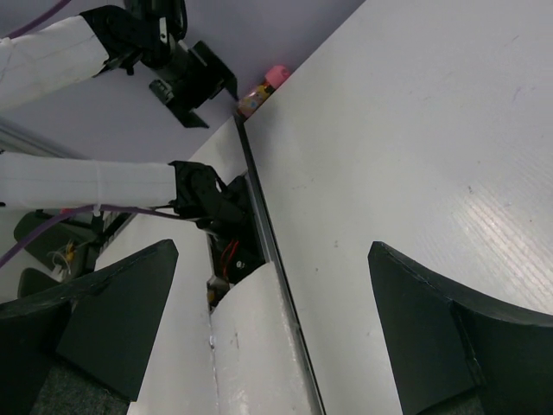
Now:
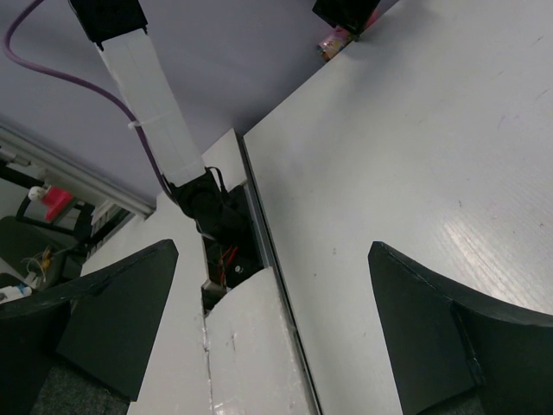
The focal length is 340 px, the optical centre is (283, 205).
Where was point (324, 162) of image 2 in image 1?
[325, 149]
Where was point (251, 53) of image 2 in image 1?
[246, 34]
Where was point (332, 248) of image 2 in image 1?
[334, 241]
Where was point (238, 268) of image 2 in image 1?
[239, 263]
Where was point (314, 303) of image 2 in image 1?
[317, 299]
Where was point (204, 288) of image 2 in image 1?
[210, 284]
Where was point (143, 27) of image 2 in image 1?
moved
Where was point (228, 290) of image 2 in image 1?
[231, 286]
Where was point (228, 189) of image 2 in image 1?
[227, 182]
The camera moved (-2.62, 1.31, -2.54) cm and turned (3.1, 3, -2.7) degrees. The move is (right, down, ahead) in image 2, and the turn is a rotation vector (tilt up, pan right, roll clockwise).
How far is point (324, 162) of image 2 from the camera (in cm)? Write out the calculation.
In image 1: (325, 149)
Lens distortion: small
Without the rotation = (325, 149) rotated by (-3.1, -3, 2.7) degrees = (309, 170)
Shift in x = 309 - 324 = -15 px
Pixels from centre = 309 - 283 = 26 px
Depth = (focal length * move right - pixels from centre * move ahead) / shift = (340 * (-2.62) - 26 * (-2.54)) / (-15) = (-890.8 - (-66.04)) / (-15) = -824.76 / (-15) = 55.0 cm
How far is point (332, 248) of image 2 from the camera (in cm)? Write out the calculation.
In image 1: (334, 241)
Lens distortion: small
Without the rotation = (334, 241) rotated by (-3.1, -3, 2.7) degrees = (314, 261)
Shift in x = 314 - 332 = -18 px
Pixels from centre = 314 - 283 = 31 px
Depth = (focal length * move right - pixels from centre * move ahead) / shift = (340 * (-2.62) - 31 * (-2.54)) / (-18) = (-890.8 - (-78.74)) / (-18) = -812.06 / (-18) = 45.1 cm
